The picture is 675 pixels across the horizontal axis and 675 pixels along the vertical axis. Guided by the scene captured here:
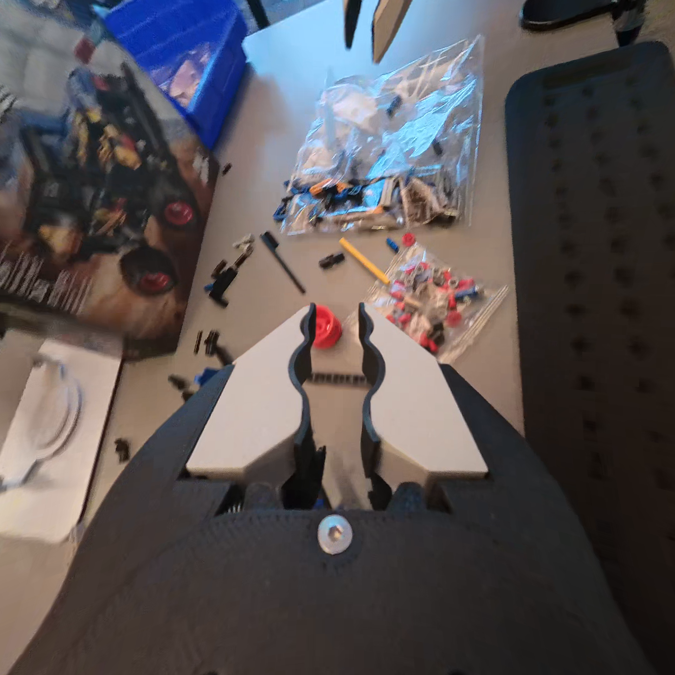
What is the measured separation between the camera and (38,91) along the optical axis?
20.3cm

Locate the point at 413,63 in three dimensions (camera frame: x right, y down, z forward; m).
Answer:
(0.077, -0.280, 0.289)

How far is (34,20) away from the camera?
0.204 m

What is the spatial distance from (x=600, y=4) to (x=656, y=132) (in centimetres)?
17.0

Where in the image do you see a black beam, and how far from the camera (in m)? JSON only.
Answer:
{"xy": [338, 378], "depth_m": 0.216}

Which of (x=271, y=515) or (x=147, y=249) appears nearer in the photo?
(x=271, y=515)

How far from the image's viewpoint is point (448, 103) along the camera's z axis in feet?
0.869

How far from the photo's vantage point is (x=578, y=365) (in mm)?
156

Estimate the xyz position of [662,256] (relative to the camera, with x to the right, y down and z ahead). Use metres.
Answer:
(0.182, -0.046, 0.159)

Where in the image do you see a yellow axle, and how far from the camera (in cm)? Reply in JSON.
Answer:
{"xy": [363, 261], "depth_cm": 24.2}

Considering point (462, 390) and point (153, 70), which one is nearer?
point (462, 390)

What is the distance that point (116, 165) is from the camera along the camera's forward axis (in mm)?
251

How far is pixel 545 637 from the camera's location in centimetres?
3.9

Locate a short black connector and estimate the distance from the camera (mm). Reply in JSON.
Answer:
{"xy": [331, 261], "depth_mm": 255}

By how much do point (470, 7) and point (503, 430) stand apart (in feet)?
1.502

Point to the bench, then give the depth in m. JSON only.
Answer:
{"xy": [255, 175], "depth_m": 0.344}

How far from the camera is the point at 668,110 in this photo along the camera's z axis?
183 millimetres

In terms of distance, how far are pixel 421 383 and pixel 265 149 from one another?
1.255 ft

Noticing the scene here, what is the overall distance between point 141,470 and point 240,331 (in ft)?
0.723

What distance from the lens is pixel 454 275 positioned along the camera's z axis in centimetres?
21.7

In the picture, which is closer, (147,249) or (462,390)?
(462,390)

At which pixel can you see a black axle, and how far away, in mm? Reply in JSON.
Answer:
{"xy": [282, 262], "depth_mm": 279}
